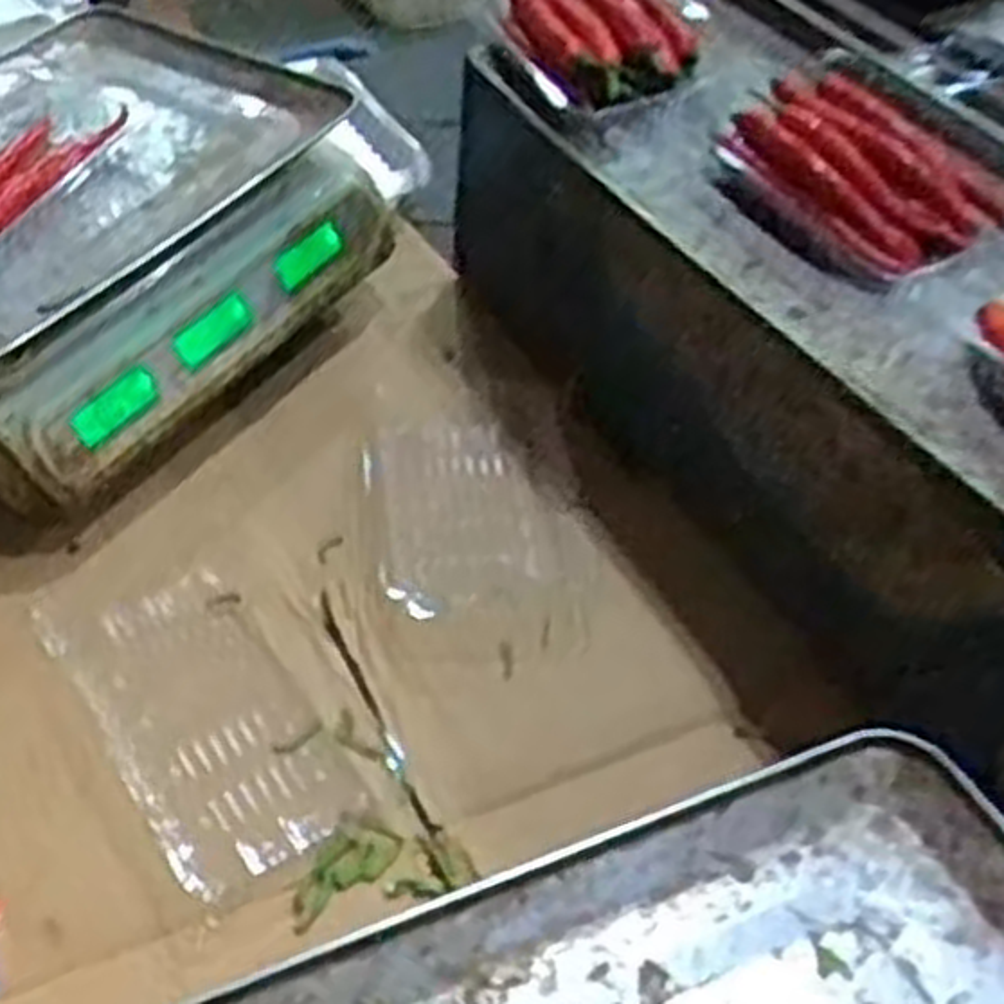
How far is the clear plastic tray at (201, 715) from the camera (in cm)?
63.1
